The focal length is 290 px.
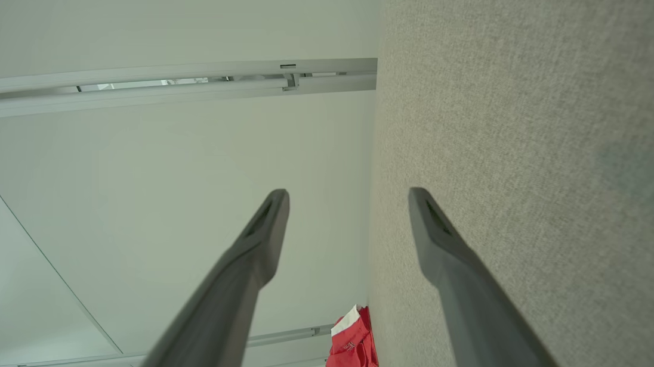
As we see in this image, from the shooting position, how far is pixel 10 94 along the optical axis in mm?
638

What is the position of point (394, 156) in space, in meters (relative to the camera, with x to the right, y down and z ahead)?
(0.073, -0.029, 0.316)

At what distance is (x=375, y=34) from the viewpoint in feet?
2.101

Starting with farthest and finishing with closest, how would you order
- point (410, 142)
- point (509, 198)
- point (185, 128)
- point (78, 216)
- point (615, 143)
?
point (78, 216) → point (185, 128) → point (410, 142) → point (509, 198) → point (615, 143)

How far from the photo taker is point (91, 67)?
2.057 ft

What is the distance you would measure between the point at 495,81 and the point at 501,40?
0.065 ft

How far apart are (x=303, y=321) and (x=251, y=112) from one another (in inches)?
34.51

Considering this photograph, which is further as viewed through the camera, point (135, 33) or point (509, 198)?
point (135, 33)

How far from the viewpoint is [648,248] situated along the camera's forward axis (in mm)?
90

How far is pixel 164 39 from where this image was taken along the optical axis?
24.06 inches

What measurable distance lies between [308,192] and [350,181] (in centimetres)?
12.5

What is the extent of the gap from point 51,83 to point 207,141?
0.345m

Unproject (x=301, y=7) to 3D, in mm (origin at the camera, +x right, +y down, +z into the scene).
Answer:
(-54, -368, 599)

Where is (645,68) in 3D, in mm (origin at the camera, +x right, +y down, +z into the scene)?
(100, -36, 83)

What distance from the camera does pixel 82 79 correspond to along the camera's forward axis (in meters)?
0.636

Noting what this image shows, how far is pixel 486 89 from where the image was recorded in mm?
157

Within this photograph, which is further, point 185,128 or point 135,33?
point 185,128

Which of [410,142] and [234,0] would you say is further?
[234,0]

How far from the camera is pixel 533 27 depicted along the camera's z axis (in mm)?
122

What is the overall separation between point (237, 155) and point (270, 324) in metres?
0.758

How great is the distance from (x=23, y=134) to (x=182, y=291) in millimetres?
636

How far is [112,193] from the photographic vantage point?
0.790 meters

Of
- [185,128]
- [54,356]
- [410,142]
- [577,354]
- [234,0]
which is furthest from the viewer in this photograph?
[54,356]
